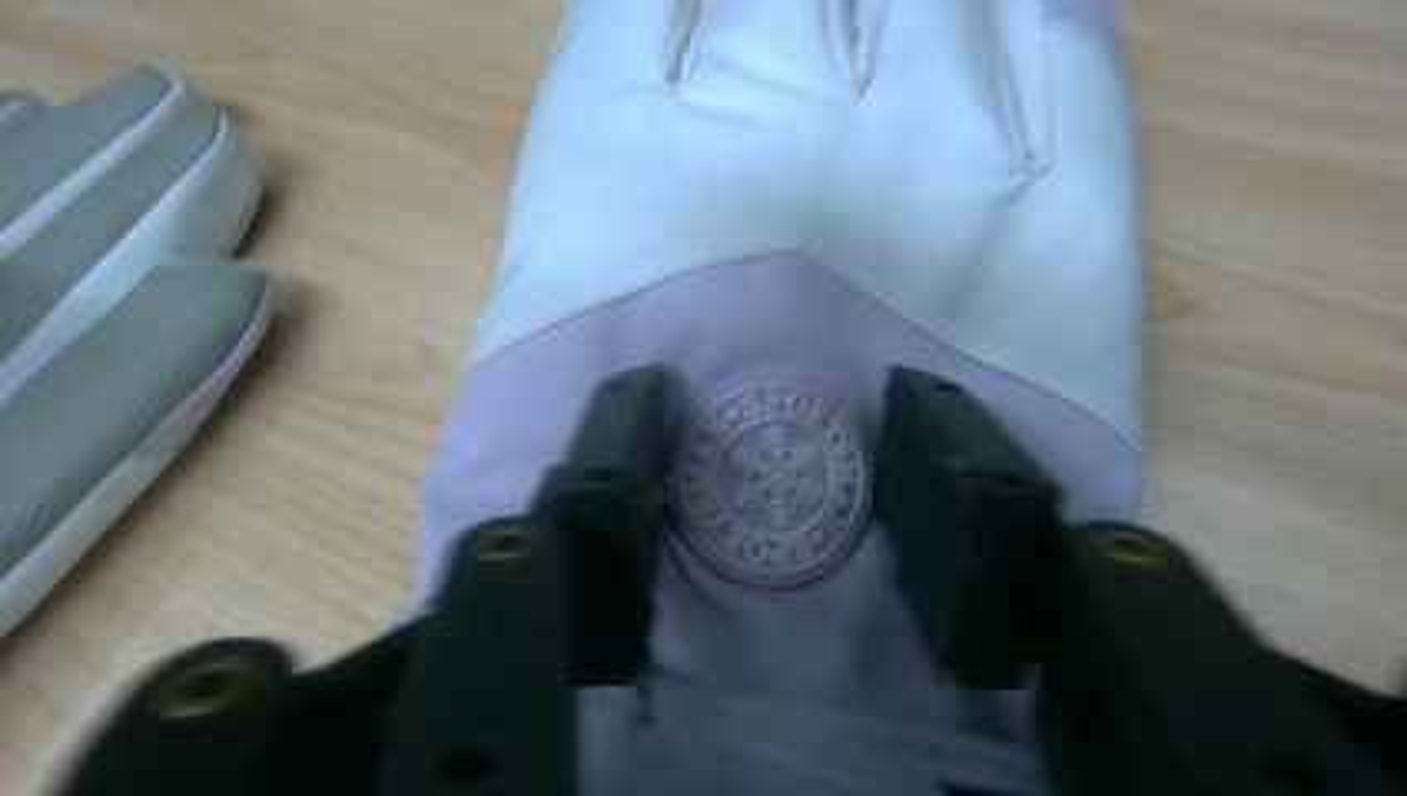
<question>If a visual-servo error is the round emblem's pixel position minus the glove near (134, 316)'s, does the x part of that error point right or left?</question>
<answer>right</answer>
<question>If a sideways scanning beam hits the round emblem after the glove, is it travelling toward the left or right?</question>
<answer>right</answer>
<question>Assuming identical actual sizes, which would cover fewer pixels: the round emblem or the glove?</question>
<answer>the glove</answer>
